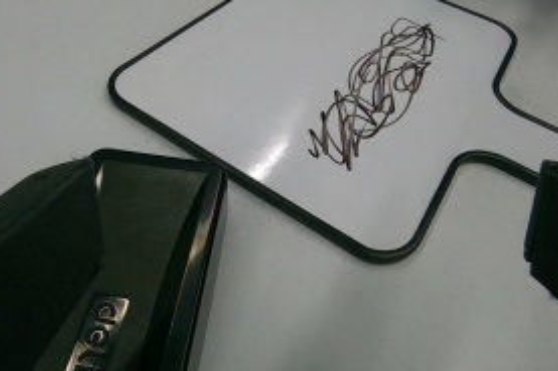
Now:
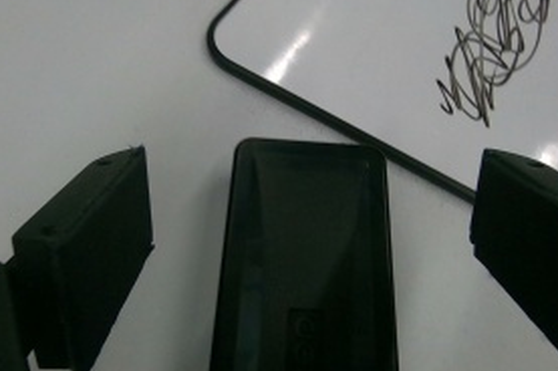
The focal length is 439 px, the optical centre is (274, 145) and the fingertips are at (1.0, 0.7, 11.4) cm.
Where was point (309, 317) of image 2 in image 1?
[112, 302]
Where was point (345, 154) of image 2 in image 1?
[187, 167]
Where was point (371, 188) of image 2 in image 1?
[203, 196]
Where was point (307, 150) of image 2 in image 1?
[152, 161]
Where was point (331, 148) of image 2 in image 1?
[175, 161]
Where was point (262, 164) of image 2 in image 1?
[107, 168]
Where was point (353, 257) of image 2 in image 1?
[173, 248]
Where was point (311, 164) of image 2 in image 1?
[152, 171]
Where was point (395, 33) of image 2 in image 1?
[280, 90]
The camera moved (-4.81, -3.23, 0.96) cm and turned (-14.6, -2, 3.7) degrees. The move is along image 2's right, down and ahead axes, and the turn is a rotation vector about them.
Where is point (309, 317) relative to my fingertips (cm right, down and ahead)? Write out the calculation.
Same point in image 1: (112, 302)
Lens distortion: small
With the camera's turn undone = (112, 302) rotated by (14.6, 2, -3.7) degrees = (144, 192)
Disparity in x = 144 - 309 = -165 px
Pixels from centre = 144 - 274 = -130 px
Depth = (focal length * move right - pixels from centre * move ahead) / disparity = (439 * (-4.81) - (-130) * 0.96) / (-165) = (-2111.59 - (-124.8)) / (-165) = -1986.79 / (-165) = 12.0 cm
Right of the camera = (x - centre x) * depth / focal length = (309 - 274) * 12.0 / 439 = 1.0 cm
Down from the camera = (y - centre y) * depth / focal length = (317 - 145) * 12.0 / 439 = 4.7 cm
From the fingertips = (right, down, depth) - fingertips = (1.0, 4.7, 12.0) - (1.0, 0.7, 11.4) = (0.0, 4.0, 0.6) cm
Would the fingertips close on that exact spot? no
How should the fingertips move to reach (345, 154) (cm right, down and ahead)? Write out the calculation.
Same point in image 1: (187, 167)
Lens distortion: small
With the camera's turn undone = (187, 167) rotated by (14.6, 2, -3.7) degrees = (199, 59)
Disparity in x = 199 - 345 = -146 px
Pixels from centre = 199 - 274 = -75 px
Depth = (focal length * move right - pixels from centre * move ahead) / disparity = (439 * (-4.81) - (-75) * 0.96) / (-146) = (-2111.59 - (-72)) / (-146) = -2039.59 / (-146) = 14.0 cm
Right of the camera = (x - centre x) * depth / focal length = (345 - 274) * 14.0 / 439 = 2.3 cm
Down from the camera = (y - centre y) * depth / focal length = (154 - 145) * 14.0 / 439 = 0.3 cm
From the fingertips = (right, down, depth) - fingertips = (2.3, 0.3, 14.0) - (1.0, 0.7, 11.4) = (1.3, -0.4, 2.6) cm
Would the fingertips close on that exact spot? no
